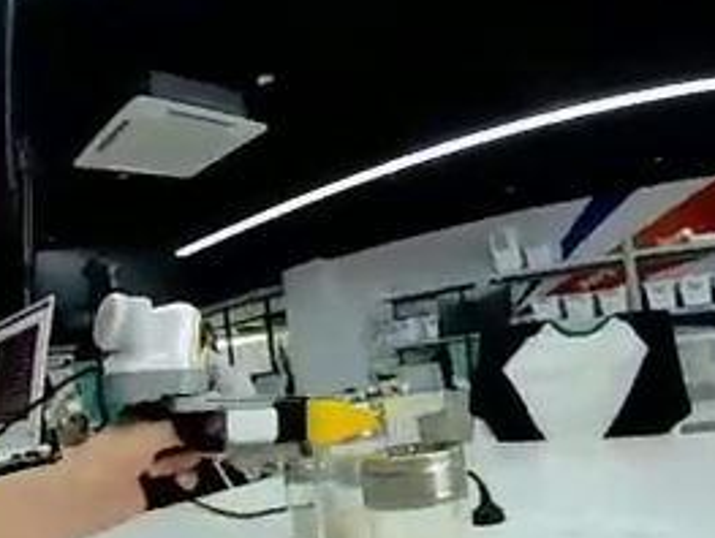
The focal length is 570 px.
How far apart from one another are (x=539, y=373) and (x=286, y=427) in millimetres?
958

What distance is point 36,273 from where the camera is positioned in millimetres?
2104

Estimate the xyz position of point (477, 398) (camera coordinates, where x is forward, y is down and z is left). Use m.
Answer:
(1.238, 0.284, -0.267)

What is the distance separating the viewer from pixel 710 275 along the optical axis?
426.8cm

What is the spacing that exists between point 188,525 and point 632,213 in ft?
16.836

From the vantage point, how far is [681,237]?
456.3 cm

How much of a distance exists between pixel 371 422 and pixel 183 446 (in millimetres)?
126

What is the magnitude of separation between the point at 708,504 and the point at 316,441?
41.7 centimetres

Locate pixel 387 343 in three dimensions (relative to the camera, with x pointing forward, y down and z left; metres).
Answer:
(5.439, 0.711, -0.284)

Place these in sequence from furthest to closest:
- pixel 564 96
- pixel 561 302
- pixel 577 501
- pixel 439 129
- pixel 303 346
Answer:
pixel 303 346
pixel 561 302
pixel 439 129
pixel 564 96
pixel 577 501

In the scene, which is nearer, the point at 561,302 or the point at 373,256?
the point at 561,302

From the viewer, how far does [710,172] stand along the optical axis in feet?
14.746

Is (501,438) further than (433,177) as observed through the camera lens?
No

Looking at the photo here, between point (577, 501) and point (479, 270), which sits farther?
point (479, 270)

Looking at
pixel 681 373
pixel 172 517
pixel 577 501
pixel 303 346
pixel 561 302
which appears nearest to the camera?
pixel 577 501

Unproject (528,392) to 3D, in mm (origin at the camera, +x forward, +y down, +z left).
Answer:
(1182, 259, -370)

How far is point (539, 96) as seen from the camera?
3.972m

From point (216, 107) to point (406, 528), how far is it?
3.311 metres

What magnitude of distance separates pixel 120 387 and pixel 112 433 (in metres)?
0.031

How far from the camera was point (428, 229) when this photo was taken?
5698 mm

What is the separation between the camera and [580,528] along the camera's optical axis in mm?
470

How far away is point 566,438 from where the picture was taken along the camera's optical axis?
1.084 m

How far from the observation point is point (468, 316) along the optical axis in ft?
13.763
